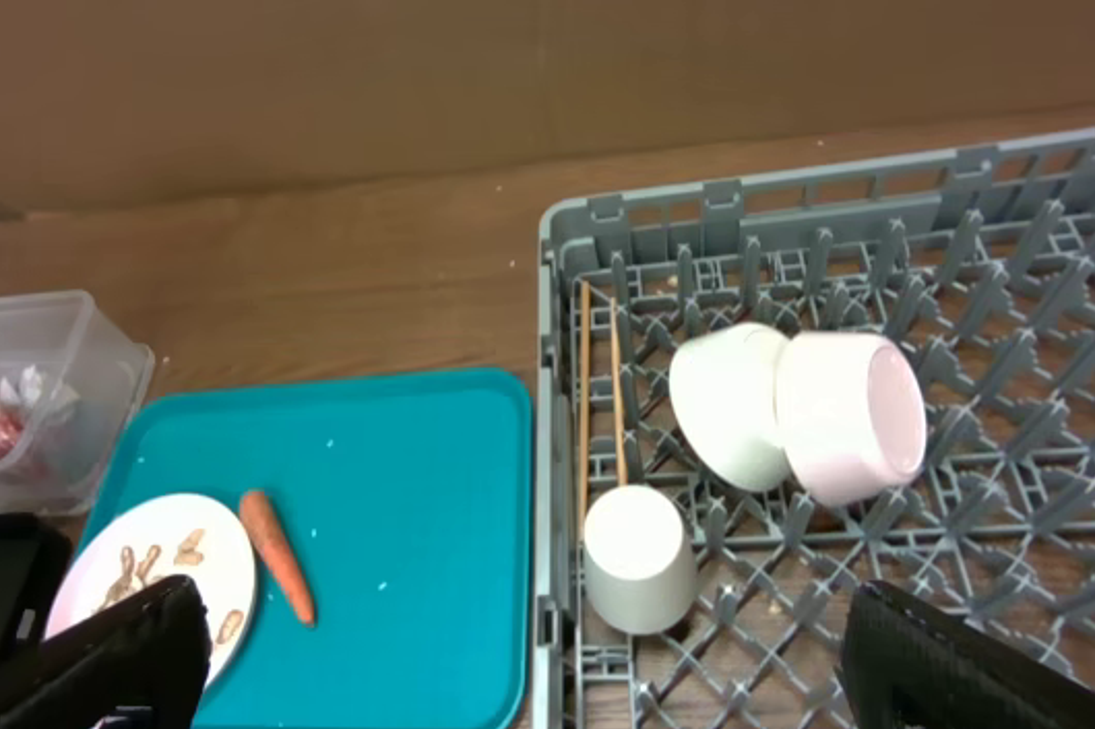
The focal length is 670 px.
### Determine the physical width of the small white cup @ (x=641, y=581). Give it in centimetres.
6.3 centimetres.

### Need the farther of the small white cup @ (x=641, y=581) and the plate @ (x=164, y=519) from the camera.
The plate.

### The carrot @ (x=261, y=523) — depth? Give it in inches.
21.9 inches.

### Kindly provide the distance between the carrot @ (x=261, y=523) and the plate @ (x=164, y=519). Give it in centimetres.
10.7 centimetres.

